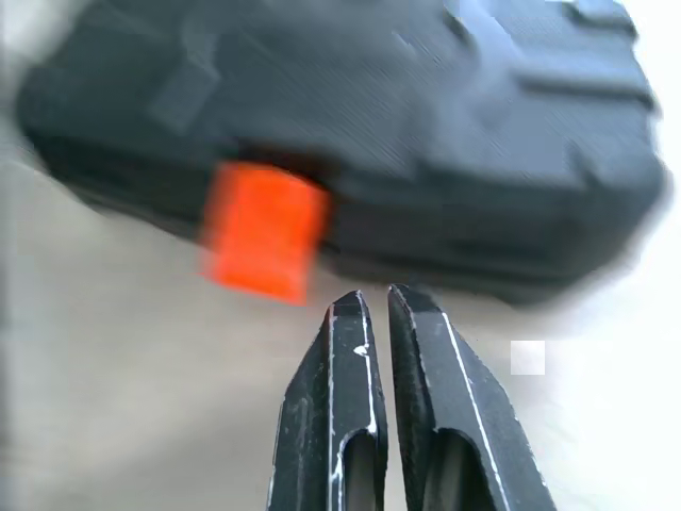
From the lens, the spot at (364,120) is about 139 mm away.
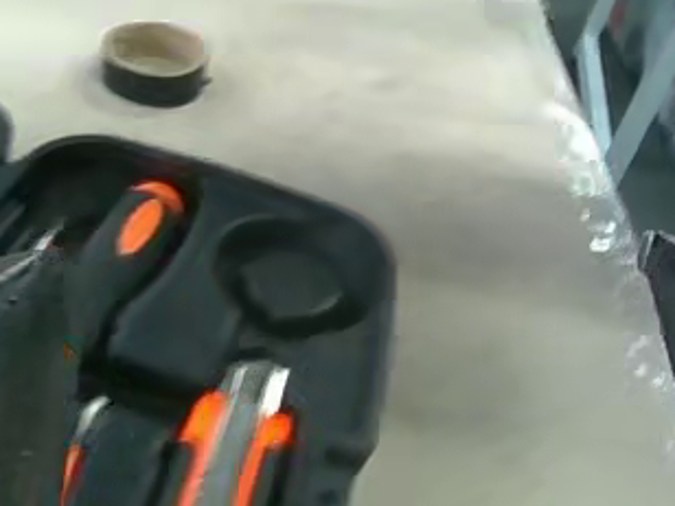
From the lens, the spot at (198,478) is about 220 mm away.
